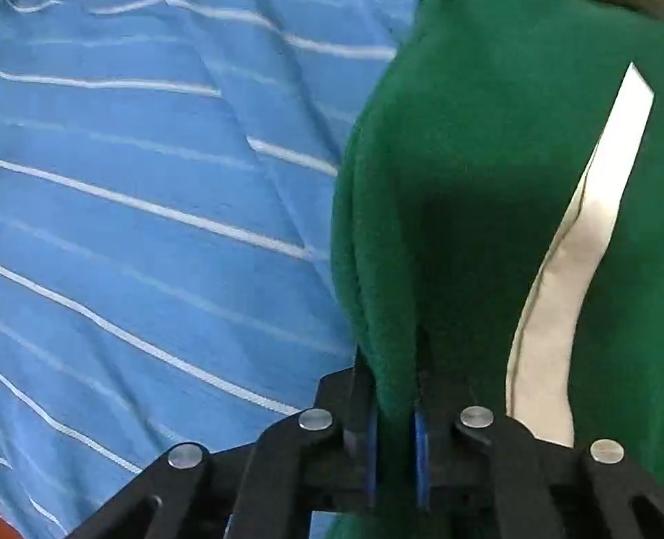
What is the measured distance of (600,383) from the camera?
0.111 metres

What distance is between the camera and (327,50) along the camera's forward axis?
0.154 m

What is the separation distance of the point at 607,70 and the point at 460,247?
96mm

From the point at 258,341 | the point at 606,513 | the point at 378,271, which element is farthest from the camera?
the point at 258,341

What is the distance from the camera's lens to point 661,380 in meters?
0.105

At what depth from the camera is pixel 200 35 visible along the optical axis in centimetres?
16.5

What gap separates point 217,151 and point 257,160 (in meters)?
0.019

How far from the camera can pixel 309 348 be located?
143 mm

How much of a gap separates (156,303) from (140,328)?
0.013m

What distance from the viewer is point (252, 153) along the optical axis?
0.155 meters

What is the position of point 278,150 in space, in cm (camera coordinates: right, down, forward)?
(-2.0, -4.4, 15.1)

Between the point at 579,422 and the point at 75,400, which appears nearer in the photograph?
the point at 579,422

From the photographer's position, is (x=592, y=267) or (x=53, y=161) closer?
(x=592, y=267)

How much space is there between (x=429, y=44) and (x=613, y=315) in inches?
4.44

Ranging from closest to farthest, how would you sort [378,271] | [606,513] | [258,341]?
[606,513] < [378,271] < [258,341]

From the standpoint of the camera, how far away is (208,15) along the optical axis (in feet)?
0.541

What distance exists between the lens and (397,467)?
83 millimetres

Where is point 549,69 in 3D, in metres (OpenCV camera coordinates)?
(0.078, -0.072, 0.126)

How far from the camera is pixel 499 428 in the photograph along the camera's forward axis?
69mm

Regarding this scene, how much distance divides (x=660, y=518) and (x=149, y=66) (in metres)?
0.232

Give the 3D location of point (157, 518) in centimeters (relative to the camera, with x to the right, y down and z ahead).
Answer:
(-2.8, 3.9, 5.3)

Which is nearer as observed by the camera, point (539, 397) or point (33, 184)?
point (539, 397)

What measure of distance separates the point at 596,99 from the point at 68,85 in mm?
252
